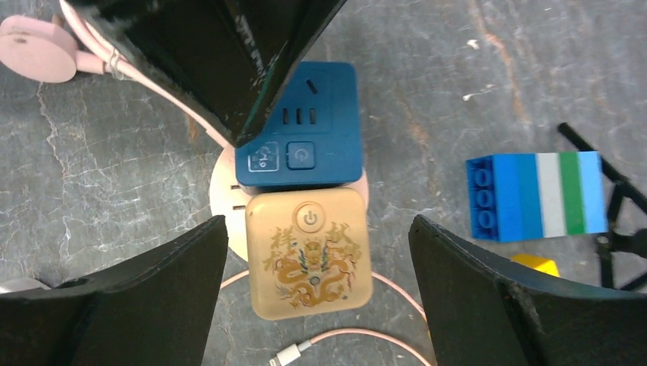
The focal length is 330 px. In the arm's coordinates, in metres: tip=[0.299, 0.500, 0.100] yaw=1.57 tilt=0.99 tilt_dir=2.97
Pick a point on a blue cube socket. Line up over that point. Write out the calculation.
Blue cube socket: pixel (304, 152)
Where the gripper would land: (318, 221)
Gap right in the image ≈ -0.007 m
Gap up in the image ≈ 0.031 m
Image right, in the arm's axes = (cos(yaw), sin(yaw)) = (cos(1.57), sin(1.57)) = (0.001, 1.000)
Image up, in the arm's axes = (-sin(yaw), cos(yaw)) = (-1.000, 0.001)
Move = gap right * image right + gap up * image up = -0.007 * (0.001, 1.000) + 0.031 * (-1.000, 0.001) = (-0.031, -0.007) m
Target = tip + move = (0.299, 0.500) + (-0.031, -0.007) = (0.268, 0.493) m
Length of the move = sqrt((-0.031)^2 + (-0.007)^2) = 0.032 m
Lined up before the move (within 0.02 m)? 0.032 >= 0.02, so no
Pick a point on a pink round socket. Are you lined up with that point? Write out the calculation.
Pink round socket: pixel (39, 47)
Where the gripper would land: (318, 221)
Gap right in the image ≈ -0.148 m
Gap up in the image ≈ 0.098 m
Image right, in the arm's axes = (cos(yaw), sin(yaw)) = (cos(1.57), sin(1.57)) = (0.001, 1.000)
Image up, in the arm's axes = (-sin(yaw), cos(yaw)) = (-1.000, 0.001)
Move = gap right * image right + gap up * image up = -0.148 * (0.001, 1.000) + 0.098 * (-1.000, 0.001) = (-0.098, -0.148) m
Target = tip + move = (0.299, 0.500) + (-0.098, -0.148) = (0.201, 0.352) m
Length of the move = sqrt((-0.098)^2 + (-0.148)^2) = 0.178 m
Lined up (within 0.02 m)? 0.178 >= 0.02, so no
